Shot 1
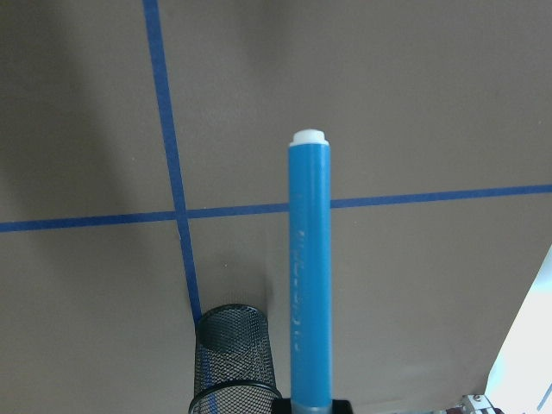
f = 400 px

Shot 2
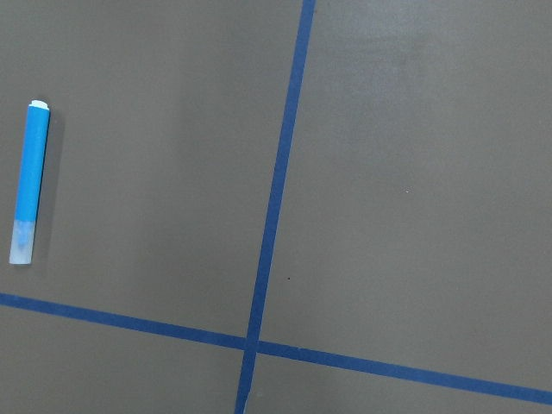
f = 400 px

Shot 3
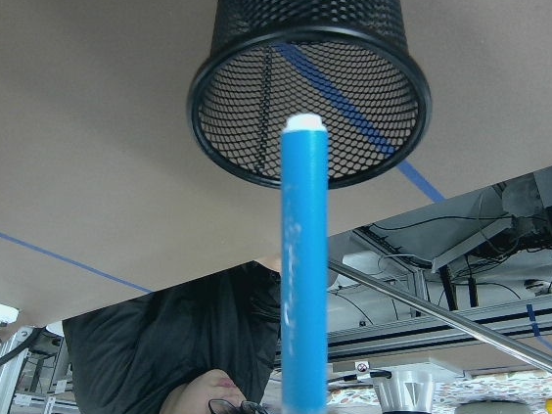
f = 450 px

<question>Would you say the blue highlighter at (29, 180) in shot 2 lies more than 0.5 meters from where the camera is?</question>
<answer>Nope</answer>
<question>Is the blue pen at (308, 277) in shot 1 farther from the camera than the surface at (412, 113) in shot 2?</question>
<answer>Nope</answer>
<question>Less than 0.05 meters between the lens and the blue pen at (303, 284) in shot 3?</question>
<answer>Nope</answer>
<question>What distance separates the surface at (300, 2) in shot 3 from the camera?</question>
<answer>0.148 meters</answer>
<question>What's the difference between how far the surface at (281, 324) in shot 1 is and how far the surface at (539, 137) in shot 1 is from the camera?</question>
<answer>0.084 meters</answer>
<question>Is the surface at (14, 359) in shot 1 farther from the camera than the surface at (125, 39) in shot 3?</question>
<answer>Yep</answer>
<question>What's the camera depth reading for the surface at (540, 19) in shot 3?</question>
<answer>0.232 meters</answer>
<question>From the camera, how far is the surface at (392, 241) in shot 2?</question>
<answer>0.311 meters</answer>
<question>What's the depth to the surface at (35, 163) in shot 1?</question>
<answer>0.323 meters</answer>
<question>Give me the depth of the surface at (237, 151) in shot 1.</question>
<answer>0.342 meters</answer>
